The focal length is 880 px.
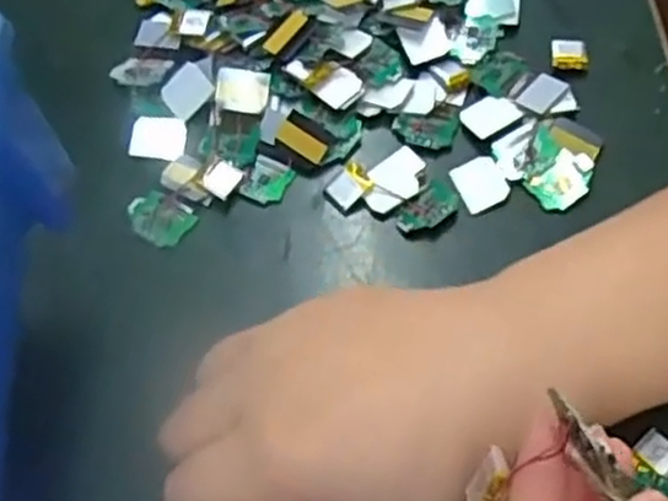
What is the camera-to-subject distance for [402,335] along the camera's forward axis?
0.262m

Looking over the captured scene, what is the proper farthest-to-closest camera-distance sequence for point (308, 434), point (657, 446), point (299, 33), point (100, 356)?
point (299, 33) → point (100, 356) → point (657, 446) → point (308, 434)

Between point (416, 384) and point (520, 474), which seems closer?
point (520, 474)

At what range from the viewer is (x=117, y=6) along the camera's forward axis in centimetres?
40.4

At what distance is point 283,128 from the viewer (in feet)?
1.185

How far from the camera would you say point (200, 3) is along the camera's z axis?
392 millimetres

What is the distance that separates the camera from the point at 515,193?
34.9cm

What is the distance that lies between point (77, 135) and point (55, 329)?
0.084 m

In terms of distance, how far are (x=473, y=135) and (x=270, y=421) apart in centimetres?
16.2

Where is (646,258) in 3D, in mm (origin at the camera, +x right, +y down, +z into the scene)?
(95, 2, 265)

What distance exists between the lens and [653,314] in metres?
0.258

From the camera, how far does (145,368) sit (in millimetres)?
333

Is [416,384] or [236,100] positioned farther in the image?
[236,100]

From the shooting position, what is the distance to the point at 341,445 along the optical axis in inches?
9.69

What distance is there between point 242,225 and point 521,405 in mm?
144

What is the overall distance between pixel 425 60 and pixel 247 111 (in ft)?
0.260

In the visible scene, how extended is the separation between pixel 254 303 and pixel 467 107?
0.396 feet

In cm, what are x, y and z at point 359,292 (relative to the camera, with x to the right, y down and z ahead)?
(0.8, 1.4, 28.5)

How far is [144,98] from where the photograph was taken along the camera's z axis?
0.374 metres

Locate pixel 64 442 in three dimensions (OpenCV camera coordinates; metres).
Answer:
(-0.097, 0.069, 0.320)

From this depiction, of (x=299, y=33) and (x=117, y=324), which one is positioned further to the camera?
(x=299, y=33)

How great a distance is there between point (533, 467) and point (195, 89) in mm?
231

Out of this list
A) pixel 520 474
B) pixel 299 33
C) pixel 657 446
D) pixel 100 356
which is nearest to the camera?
pixel 520 474
